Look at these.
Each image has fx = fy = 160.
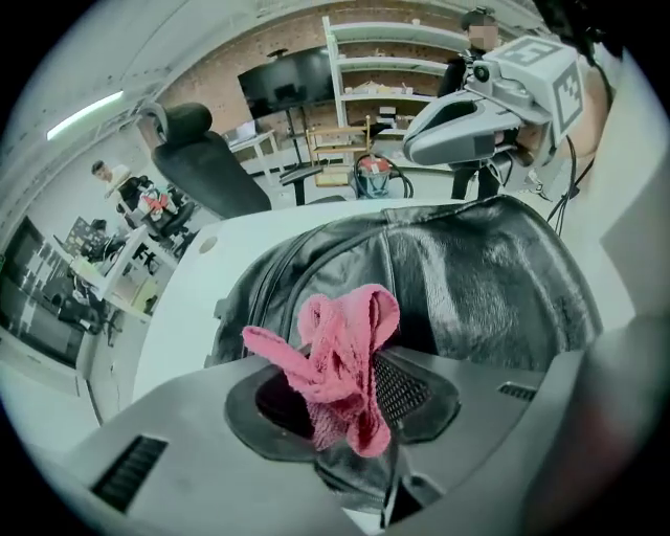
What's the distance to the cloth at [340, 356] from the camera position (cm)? 7.6
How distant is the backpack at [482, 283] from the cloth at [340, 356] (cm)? 11.3
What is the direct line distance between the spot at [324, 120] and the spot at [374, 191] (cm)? 164.0
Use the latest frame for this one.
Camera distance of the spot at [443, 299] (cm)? 9.7
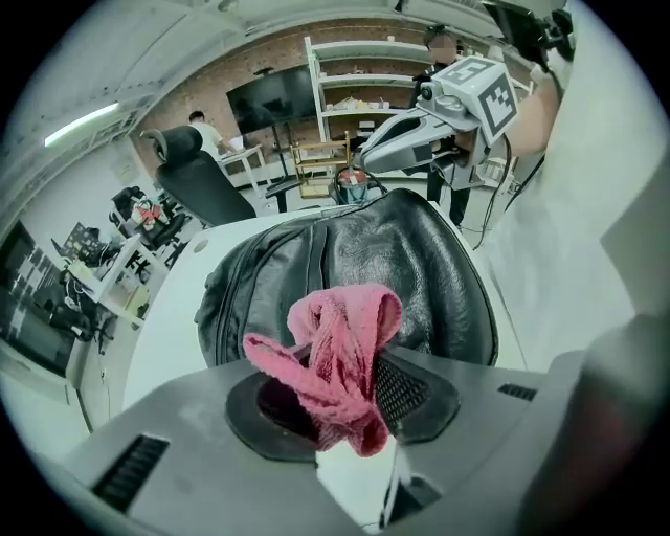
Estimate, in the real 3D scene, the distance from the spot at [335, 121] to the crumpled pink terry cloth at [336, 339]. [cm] 294.5
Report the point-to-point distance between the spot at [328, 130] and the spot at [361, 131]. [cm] 53.5
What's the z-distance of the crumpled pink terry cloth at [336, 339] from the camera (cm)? 7.8
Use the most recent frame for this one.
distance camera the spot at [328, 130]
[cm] 201.3
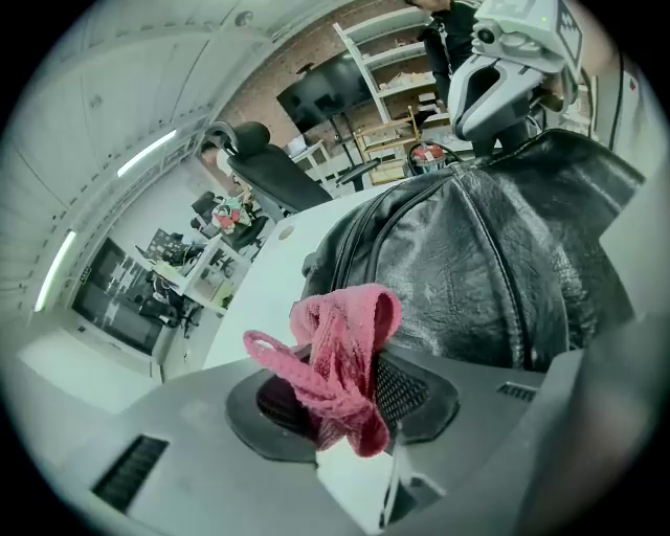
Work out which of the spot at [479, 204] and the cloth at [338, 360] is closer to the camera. cloth at [338, 360]
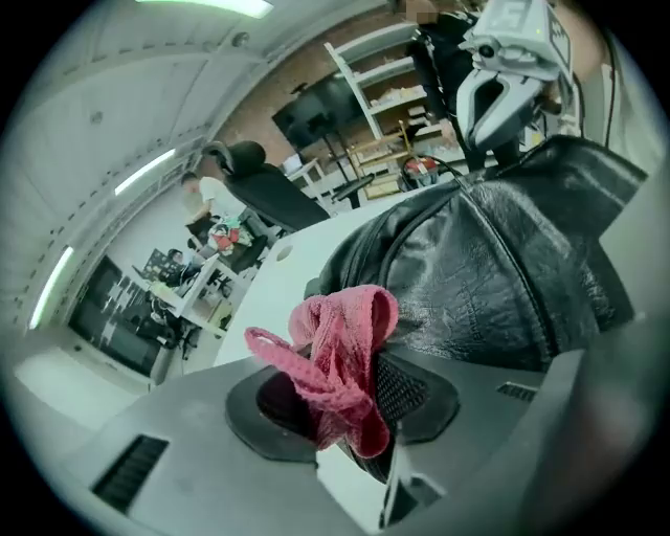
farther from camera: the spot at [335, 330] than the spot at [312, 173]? No.
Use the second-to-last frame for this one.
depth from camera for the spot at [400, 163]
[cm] 167.3
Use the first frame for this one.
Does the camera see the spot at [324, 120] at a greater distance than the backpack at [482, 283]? Yes.
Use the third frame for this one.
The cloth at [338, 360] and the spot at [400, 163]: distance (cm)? 220.1
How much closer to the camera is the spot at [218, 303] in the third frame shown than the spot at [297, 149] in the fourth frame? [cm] 29.9
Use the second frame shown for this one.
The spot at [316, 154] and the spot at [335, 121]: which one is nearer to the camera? spot at [335, 121]
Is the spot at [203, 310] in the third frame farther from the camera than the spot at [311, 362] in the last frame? Yes.
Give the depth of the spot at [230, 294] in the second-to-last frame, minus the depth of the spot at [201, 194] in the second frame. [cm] 163.2
